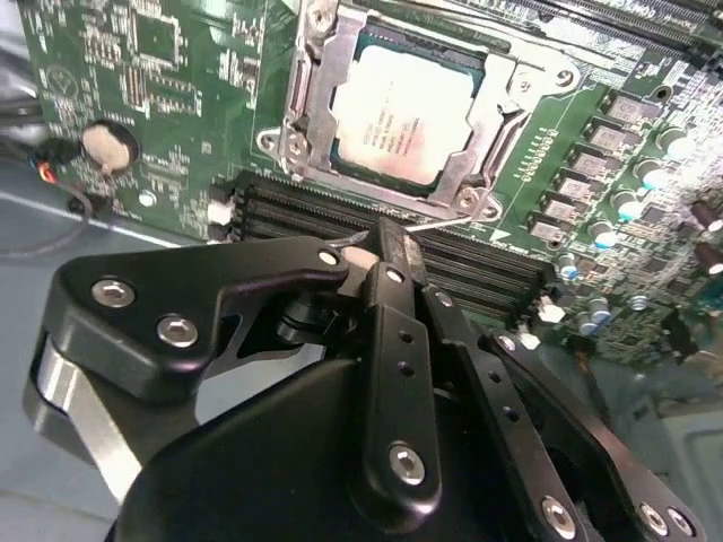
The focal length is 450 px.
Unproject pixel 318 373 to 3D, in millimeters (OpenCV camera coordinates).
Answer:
(-8, 19, 82)

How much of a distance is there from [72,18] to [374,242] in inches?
5.40

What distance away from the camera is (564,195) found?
0.567 ft

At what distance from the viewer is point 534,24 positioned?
0.453 feet

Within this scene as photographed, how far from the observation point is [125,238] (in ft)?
0.696

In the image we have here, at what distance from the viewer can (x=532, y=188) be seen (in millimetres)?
176

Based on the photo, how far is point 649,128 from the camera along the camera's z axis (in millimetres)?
154

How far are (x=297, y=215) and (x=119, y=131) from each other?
3.18 inches

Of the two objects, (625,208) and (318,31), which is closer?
(318,31)

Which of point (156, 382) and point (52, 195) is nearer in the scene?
point (156, 382)

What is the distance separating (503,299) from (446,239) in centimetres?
4.4

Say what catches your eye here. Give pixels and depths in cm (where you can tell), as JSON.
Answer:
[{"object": "motherboard", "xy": [171, 113], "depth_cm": 17.9}, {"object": "cpu", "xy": [409, 111], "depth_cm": 15.6}, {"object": "thin wire lever", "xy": [435, 225]}]

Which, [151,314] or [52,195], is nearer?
[151,314]

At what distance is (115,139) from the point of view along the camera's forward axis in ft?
0.601

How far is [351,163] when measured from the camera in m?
0.175

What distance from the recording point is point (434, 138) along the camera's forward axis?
0.161 metres

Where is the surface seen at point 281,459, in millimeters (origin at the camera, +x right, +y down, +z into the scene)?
(-11, 27, 63)

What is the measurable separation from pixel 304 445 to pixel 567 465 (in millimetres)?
62
